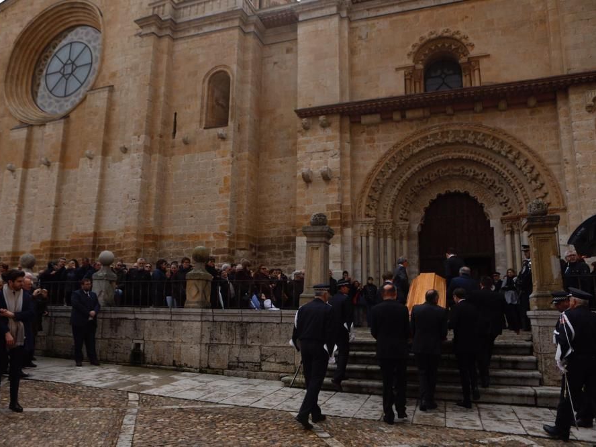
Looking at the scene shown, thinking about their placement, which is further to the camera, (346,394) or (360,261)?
(360,261)

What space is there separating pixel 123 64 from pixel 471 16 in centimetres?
1186

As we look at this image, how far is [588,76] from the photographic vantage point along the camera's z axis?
38.4 feet

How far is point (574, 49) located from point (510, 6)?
2299 mm

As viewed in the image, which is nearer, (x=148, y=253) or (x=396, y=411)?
(x=396, y=411)

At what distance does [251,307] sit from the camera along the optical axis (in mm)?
9758

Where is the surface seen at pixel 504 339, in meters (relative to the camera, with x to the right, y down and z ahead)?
(3.54, 1.99, 8.40)

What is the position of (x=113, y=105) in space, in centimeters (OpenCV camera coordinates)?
(-661, -421, 1738)

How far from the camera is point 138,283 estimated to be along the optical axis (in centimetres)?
1088

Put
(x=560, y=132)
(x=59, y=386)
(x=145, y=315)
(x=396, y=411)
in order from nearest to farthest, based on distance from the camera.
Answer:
(x=396, y=411) < (x=59, y=386) < (x=145, y=315) < (x=560, y=132)

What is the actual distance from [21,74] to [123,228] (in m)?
9.58

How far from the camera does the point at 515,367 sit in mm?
7579

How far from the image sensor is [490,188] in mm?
12918

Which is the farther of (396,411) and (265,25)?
(265,25)

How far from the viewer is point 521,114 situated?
495 inches

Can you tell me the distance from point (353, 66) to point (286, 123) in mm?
2771

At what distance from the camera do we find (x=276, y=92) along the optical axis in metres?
16.4

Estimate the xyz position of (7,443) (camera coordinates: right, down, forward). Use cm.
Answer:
(-304, 230, 508)

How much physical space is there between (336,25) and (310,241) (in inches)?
332

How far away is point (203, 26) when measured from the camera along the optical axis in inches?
660

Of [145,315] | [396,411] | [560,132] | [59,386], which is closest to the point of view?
[396,411]

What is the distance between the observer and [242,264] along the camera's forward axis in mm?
10646

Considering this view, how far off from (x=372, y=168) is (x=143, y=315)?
23.6 feet
